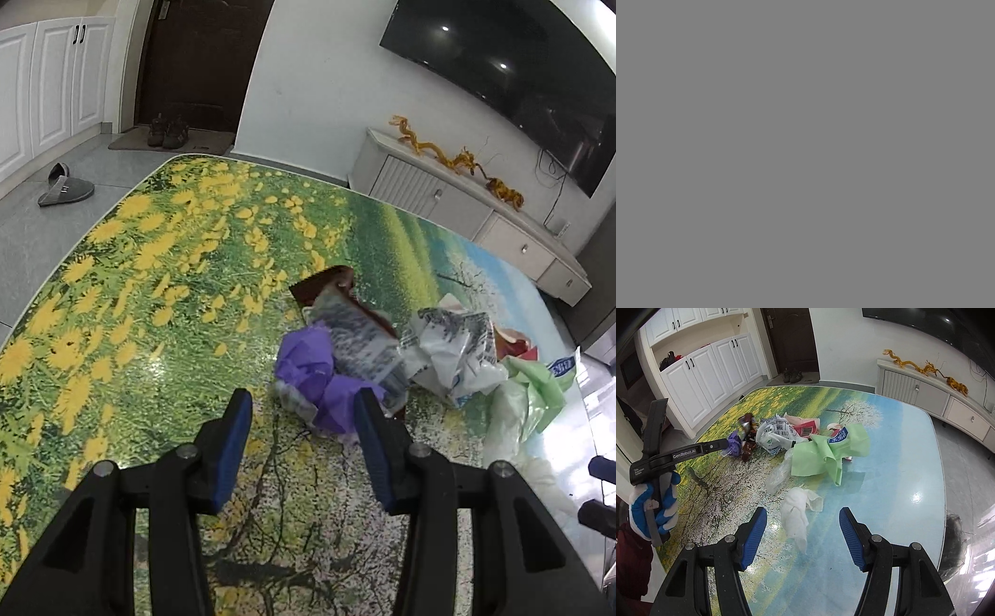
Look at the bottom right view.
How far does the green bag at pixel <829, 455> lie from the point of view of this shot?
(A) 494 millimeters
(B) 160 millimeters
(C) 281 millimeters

B

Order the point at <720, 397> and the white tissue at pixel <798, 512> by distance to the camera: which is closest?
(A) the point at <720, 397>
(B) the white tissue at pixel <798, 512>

B

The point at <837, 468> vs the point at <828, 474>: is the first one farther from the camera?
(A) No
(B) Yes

A

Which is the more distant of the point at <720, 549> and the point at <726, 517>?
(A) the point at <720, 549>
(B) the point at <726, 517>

B

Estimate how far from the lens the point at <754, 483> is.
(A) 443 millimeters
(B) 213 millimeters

B

